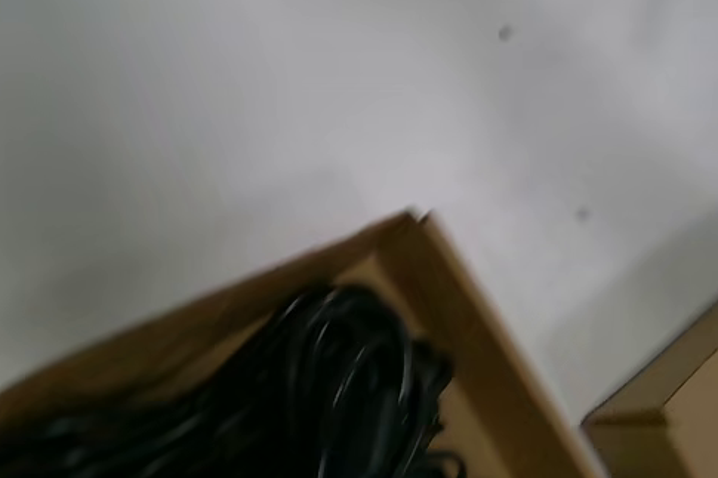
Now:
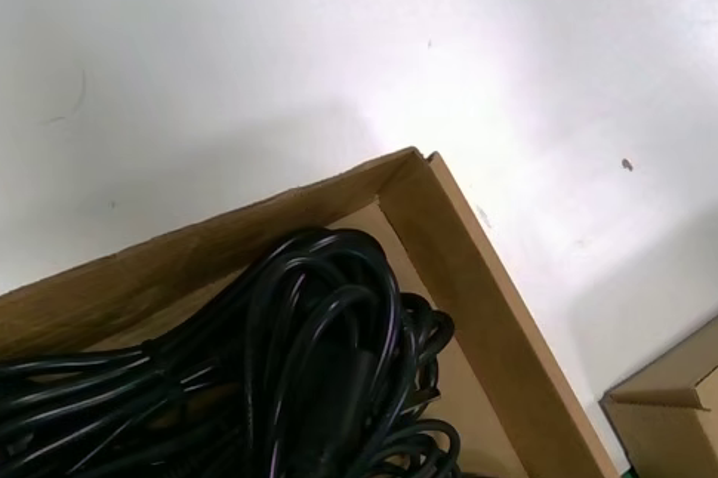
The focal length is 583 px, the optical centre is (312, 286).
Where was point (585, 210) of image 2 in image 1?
[553, 254]
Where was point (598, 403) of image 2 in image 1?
[580, 426]
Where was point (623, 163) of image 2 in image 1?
[582, 211]
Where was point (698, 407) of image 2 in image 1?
[667, 424]
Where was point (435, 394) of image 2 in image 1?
[439, 428]
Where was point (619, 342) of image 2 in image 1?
[593, 370]
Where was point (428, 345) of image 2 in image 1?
[436, 383]
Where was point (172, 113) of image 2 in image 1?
[185, 184]
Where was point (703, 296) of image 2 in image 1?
[660, 325]
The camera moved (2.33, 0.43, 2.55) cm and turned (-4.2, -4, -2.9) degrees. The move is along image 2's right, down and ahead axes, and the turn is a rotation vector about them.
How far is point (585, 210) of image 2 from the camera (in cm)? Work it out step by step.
Same point in image 1: (553, 254)
Lens distortion: small
Without the rotation = (553, 254) rotated by (4.2, 4, 2.9) degrees = (606, 223)
Parallax in x = 606 - 585 = 21 px
Pixels from centre = 606 - 312 = 294 px
Depth = (focal length * move right - pixels from centre * move ahead) / parallax = (583 * 2.33 - 294 * 2.55) / 21 = (1358.39 - 749.7) / 21 = 608.69 / 21 = 29.0 cm
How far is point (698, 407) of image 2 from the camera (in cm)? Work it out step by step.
Same point in image 1: (667, 424)
Lens distortion: small
Without the rotation = (667, 424) rotated by (4.2, 4, 2.9) degrees = (712, 404)
Parallax in x = 712 - 698 = 14 px
Pixels from centre = 712 - 312 = 400 px
Depth = (focal length * move right - pixels from centre * move ahead) / parallax = (583 * 2.33 - 400 * 2.55) / 14 = (1358.39 - 1020) / 14 = 338.39 / 14 = 24.2 cm
